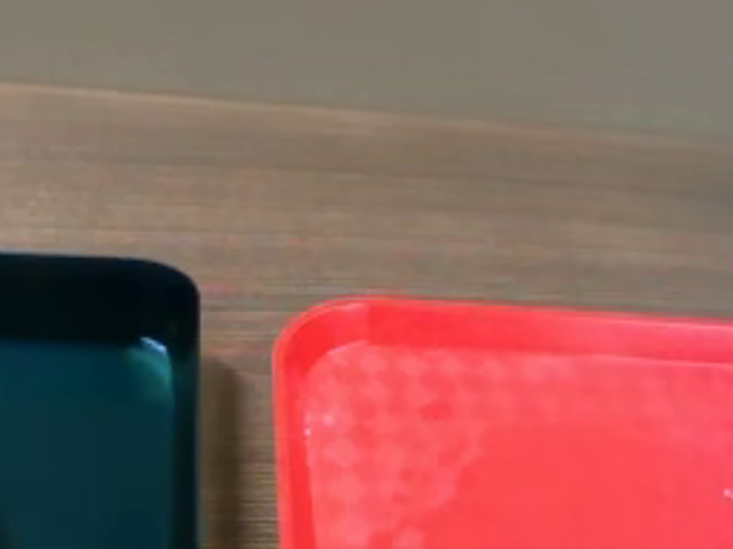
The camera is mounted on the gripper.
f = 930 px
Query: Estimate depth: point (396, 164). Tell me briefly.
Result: Point (396, 164) appears at a camera distance of 22.1 in.
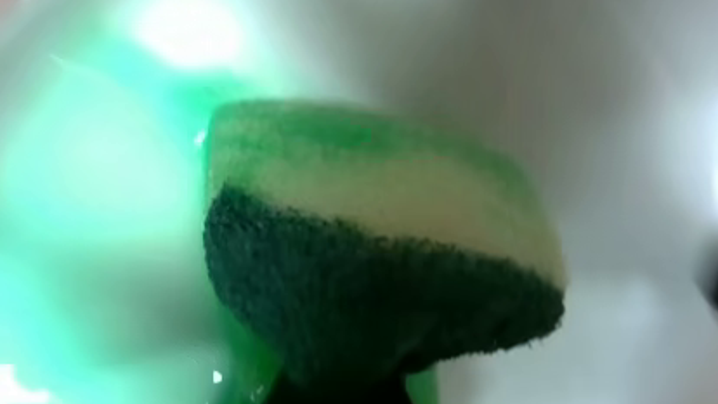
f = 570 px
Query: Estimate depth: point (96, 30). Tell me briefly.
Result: Point (96, 30) appears at a camera distance of 2.9 in.
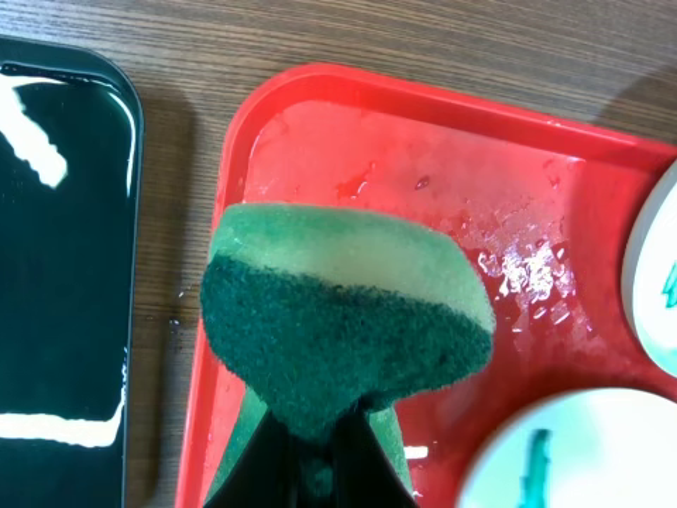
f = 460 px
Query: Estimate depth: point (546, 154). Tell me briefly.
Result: Point (546, 154) appears at a camera distance of 10.2 in.
